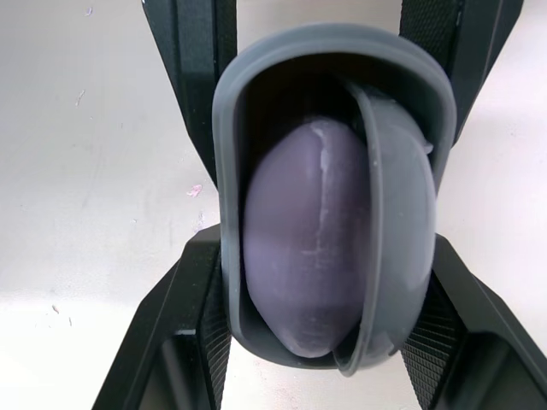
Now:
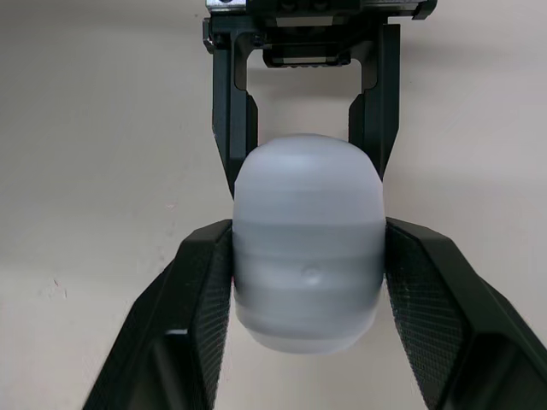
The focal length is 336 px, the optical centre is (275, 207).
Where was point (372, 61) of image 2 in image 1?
out of view
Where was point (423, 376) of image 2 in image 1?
on the gripper
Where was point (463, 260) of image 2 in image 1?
on the gripper
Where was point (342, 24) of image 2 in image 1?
out of view
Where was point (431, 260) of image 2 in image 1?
on the gripper
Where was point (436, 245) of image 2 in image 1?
on the gripper
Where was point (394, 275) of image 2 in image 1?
on the gripper
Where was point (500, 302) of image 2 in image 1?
on the gripper
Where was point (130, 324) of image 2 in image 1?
on the gripper
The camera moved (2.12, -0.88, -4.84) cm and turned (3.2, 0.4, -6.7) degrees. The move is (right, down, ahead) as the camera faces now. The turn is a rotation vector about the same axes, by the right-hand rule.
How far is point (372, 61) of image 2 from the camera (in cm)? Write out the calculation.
Match in image 1: out of view, so can't triangulate
Estimated depth ≈ 12.0 cm
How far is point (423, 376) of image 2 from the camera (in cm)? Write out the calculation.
Match in image 1: it moves with the camera, so can't triangulate
Estimated depth ≈ 7.2 cm
